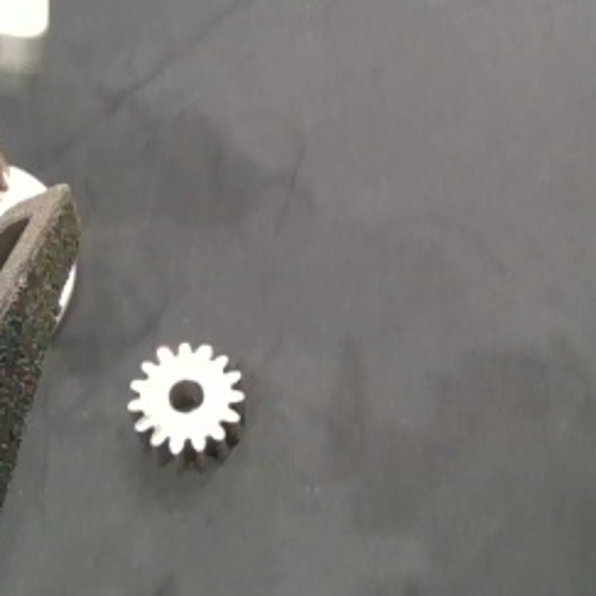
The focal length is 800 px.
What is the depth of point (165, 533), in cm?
35.0
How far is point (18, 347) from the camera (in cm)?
10.2
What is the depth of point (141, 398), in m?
0.351
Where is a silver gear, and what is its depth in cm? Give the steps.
Location: (187, 405)
Endpoints: (179, 461), (193, 349)
Apparent size = √((193 − 179)² + (461 − 349)²) = 113 px
Real size ≈ 4.9 cm
Distance from the camera = focal length × real size / apparent size = 800 × 4.9 / 113 = 34.7 cm
